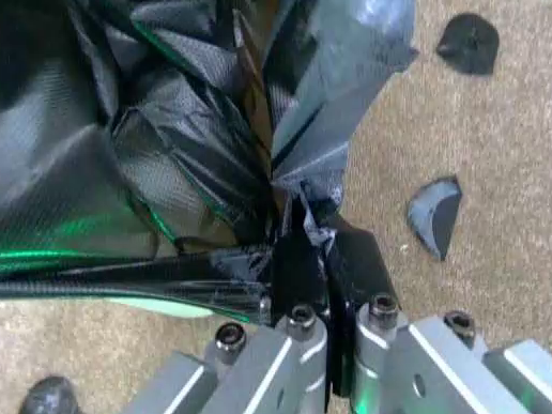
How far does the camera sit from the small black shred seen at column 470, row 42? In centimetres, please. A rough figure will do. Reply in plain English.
The small black shred seen at column 470, row 42 lies at roughly 39 centimetres from the camera.
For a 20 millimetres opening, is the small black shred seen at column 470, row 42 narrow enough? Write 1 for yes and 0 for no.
0
